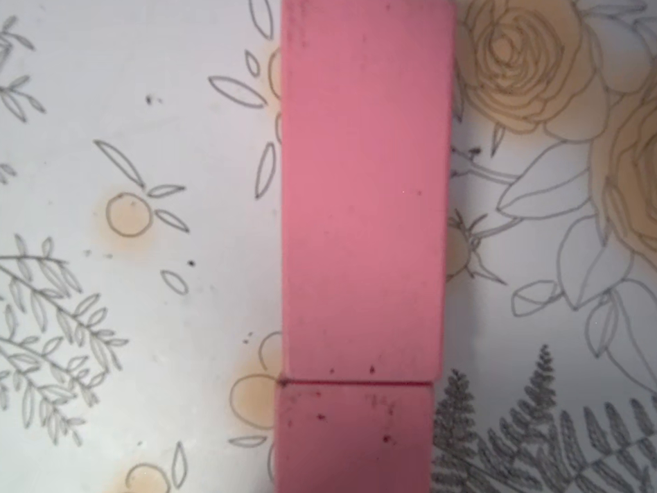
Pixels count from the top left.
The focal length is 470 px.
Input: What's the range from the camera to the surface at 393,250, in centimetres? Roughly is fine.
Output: 8 cm.
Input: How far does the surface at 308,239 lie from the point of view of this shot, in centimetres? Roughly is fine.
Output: 8 cm.
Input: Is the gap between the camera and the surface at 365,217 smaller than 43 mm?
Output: No.
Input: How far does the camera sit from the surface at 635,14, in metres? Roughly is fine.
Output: 0.09 m.
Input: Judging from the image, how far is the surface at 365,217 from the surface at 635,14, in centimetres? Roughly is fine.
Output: 7 cm.
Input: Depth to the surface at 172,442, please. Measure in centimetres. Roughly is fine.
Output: 10 cm.
